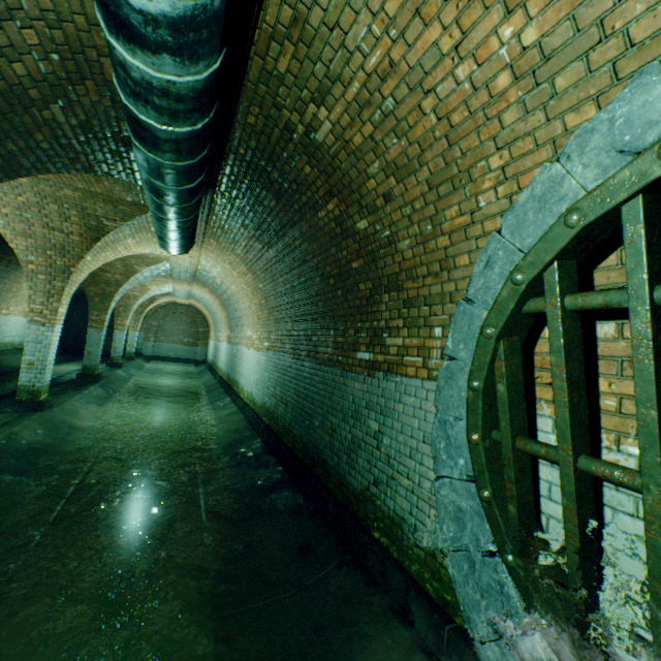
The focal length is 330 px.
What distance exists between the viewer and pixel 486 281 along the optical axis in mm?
2059

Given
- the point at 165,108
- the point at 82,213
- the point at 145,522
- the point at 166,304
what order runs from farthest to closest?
the point at 166,304 > the point at 82,213 > the point at 145,522 > the point at 165,108

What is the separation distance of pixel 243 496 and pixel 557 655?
4.29m

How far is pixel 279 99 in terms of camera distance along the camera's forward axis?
3.06 meters

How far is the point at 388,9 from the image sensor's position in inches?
79.0

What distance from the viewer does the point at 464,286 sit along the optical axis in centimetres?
258

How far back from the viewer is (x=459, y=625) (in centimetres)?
232

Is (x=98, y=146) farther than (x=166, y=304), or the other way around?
(x=166, y=304)

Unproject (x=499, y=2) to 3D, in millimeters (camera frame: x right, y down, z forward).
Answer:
(853, -1656, 1669)

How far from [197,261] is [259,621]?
9249 millimetres

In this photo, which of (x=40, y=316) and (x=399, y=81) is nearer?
(x=399, y=81)

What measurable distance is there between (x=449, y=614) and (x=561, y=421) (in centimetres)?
191

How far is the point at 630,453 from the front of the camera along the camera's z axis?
159cm

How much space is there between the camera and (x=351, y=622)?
8.90ft

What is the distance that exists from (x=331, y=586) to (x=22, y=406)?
7546 millimetres

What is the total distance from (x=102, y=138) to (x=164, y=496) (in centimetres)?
497

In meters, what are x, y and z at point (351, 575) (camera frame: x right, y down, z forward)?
(0.20, 2.32, 3.12)

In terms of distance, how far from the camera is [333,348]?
4.78 metres

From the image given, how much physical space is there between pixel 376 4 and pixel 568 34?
1132mm

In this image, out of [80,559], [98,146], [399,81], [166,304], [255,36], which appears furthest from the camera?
[166,304]

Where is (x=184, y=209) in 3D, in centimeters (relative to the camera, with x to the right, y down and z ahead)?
(-167, -139, 378)

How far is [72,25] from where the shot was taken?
253 centimetres

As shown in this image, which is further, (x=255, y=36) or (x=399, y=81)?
(x=255, y=36)
